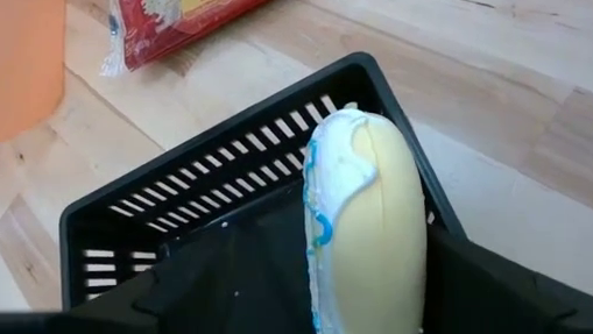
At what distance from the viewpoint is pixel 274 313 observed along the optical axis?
179 millimetres

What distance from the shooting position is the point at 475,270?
0.076 metres

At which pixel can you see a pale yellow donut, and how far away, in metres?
[364, 231], 0.085 metres

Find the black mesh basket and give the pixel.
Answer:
(212, 184)

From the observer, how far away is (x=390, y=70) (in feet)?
0.655

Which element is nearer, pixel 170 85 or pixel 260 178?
pixel 260 178

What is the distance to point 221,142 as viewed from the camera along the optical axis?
0.157 meters

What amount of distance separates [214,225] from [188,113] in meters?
0.080

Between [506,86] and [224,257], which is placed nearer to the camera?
[224,257]

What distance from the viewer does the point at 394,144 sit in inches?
3.69

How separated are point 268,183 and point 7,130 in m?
0.246

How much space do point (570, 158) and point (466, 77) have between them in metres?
0.057

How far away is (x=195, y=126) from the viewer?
23.8cm

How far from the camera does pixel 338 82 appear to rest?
14.6 centimetres

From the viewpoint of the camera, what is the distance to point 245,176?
180 millimetres

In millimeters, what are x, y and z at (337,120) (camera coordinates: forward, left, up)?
(98, -10, 12)

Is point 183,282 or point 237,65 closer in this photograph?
point 183,282

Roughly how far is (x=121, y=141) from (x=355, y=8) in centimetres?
17.4

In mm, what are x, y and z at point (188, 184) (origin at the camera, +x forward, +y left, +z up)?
(176, 50, -8)
